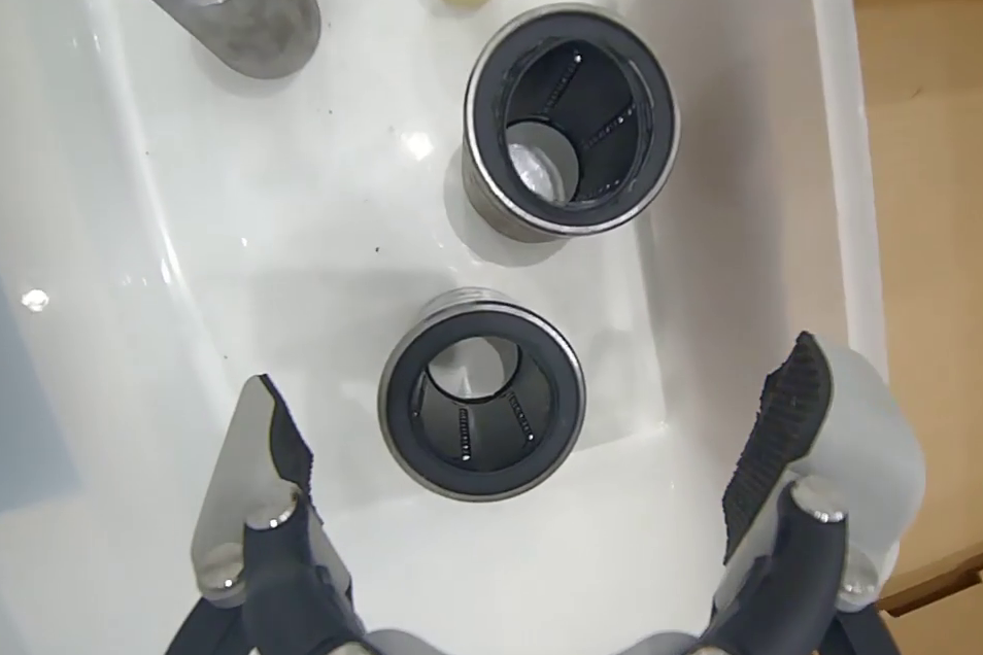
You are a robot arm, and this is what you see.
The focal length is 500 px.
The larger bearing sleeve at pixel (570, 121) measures 2 inches across.
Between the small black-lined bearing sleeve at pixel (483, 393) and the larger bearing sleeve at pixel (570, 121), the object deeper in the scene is the small black-lined bearing sleeve.
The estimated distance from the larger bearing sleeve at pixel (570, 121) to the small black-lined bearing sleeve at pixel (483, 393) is 4 inches.
